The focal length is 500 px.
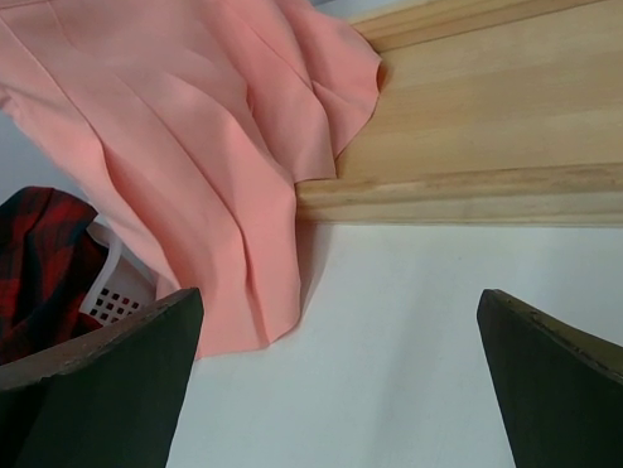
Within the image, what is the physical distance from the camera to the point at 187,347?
13.4 cm

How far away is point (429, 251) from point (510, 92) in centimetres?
15.6

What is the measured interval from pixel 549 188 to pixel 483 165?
0.09 metres

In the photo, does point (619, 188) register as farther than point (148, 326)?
Yes

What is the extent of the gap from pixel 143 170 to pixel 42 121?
3.01 inches

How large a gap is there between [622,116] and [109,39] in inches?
15.43

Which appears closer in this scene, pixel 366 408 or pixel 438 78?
pixel 366 408

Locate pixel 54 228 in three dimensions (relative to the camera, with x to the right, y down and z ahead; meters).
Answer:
(-0.237, -0.004, 0.463)

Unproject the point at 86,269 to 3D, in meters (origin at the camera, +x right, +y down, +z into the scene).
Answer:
(-0.207, 0.033, 0.460)

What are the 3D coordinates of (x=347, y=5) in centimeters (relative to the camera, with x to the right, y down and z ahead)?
(4.7, -30.2, 64.9)

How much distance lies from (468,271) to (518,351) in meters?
0.25

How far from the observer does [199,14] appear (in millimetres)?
475

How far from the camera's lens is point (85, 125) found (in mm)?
373

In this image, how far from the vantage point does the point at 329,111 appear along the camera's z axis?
1.628 feet

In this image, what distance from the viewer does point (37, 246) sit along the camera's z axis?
45.6cm

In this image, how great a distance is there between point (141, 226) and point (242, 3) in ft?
0.83

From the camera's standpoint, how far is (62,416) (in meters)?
0.08

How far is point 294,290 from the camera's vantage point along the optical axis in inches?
16.53

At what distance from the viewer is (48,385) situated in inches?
3.09

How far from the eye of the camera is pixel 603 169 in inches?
11.01

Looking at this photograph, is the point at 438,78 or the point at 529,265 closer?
the point at 529,265

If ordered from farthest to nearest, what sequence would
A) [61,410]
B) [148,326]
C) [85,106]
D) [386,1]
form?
[386,1]
[85,106]
[148,326]
[61,410]

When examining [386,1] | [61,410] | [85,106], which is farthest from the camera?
[386,1]
